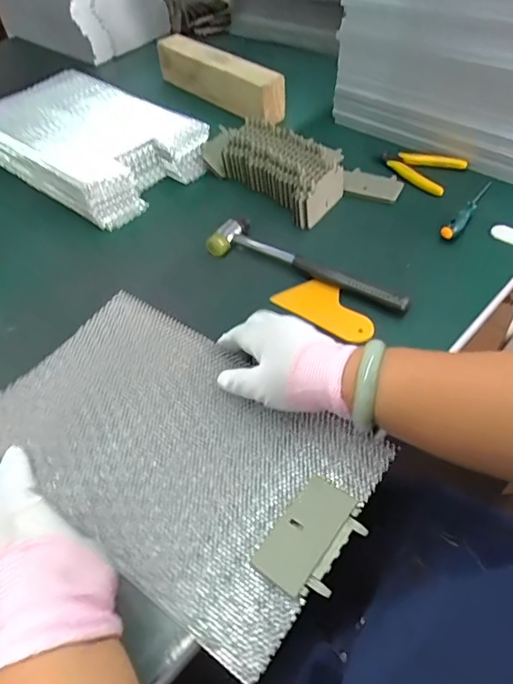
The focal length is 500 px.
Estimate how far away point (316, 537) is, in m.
0.368
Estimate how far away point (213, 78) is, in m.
0.801
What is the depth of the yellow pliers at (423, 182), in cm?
66.3
